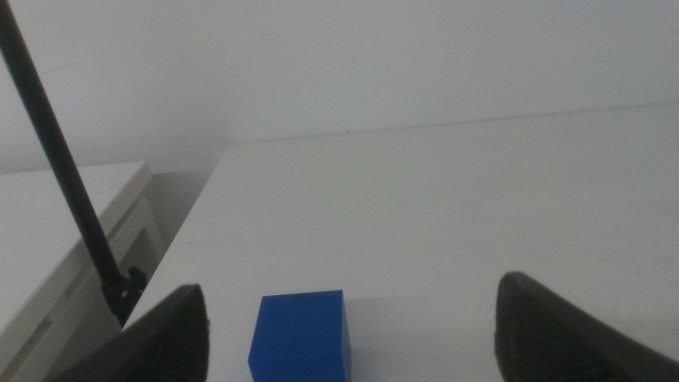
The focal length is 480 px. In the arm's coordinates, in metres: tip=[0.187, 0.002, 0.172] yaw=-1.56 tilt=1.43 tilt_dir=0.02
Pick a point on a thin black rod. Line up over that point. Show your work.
Thin black rod: at (58, 169)
Spot straight below the gripper: below the image
Error right in the image ~ -0.265 m
Error up in the image ~ 0.302 m
Image right, in the arm's axes = (cos(yaw), sin(yaw)) = (cos(-1.56), sin(-1.56)) = (0.011, -1.000)
Image up, in the arm's axes = (-sin(yaw), cos(yaw)) = (1.000, 0.011)
Move = error right * image right + error up * image up = -0.265 * (0.011, -1.000) + 0.302 * (1.000, 0.011) = (0.299, 0.268) m
New position = tip + move = (0.187, 0.002) + (0.299, 0.268) = (0.486, 0.270) m
Distance to move = sqrt(0.299**2 + 0.268**2) = 0.402 m
Lined up already (within 0.02 m)? 0.402 >= 0.02, so no
